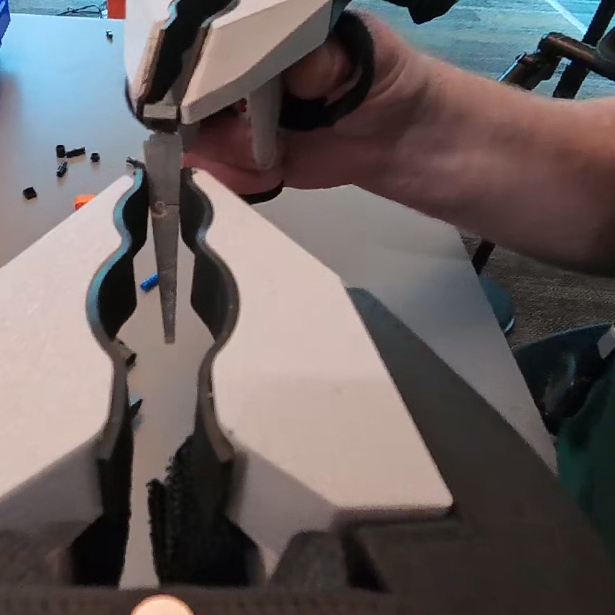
the depth at the spot at pixel 287,414? (Unit: inches) Reply in plain English.
The depth is 3.0 in.
the depth at the spot at pixel 295,206? (Unit: inches) Reply in plain English.
The depth is 17.0 in.
the depth at the spot at pixel 171,278? (Unit: inches) Reply in plain English.
The depth is 5.5 in.
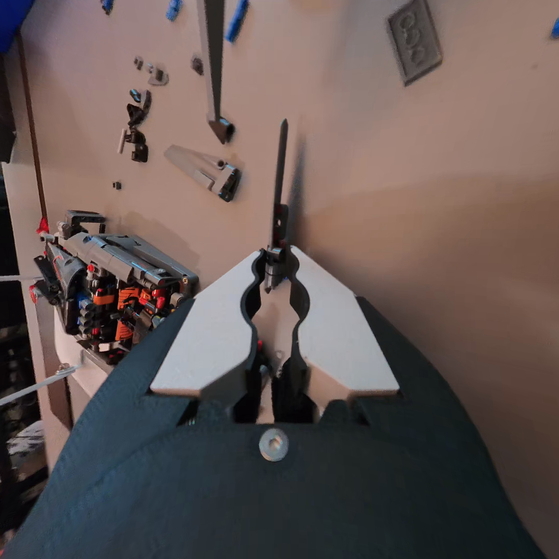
the depth at the spot at pixel 99,342? (Unit: inches) Reply in plain English.
The depth is 9.2 in.
the depth at the spot at pixel 216,155? (Unit: inches) Reply in plain English.
The depth is 7.2 in.
the depth at the spot at pixel 489,37? (Unit: inches) Reply in plain English.
The depth is 4.0 in.
